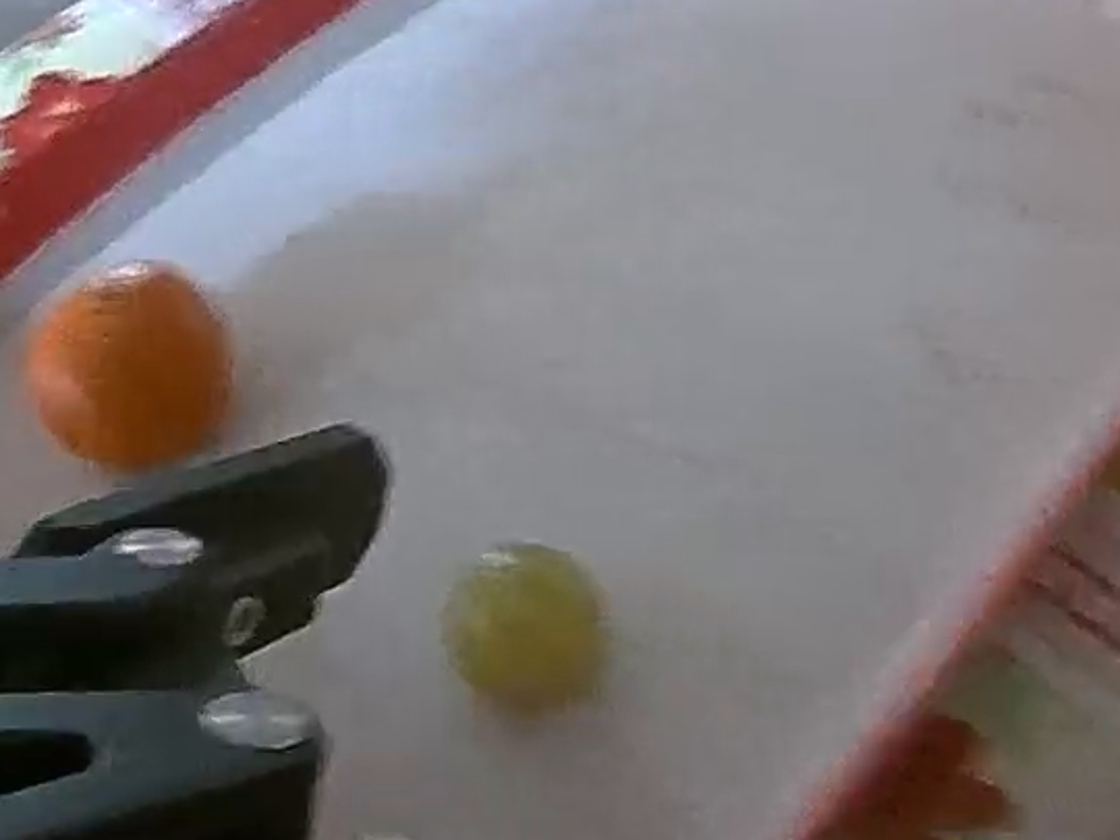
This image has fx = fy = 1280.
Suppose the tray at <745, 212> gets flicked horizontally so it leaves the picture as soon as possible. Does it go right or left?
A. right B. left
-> A
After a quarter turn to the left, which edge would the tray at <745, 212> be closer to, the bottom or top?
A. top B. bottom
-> A
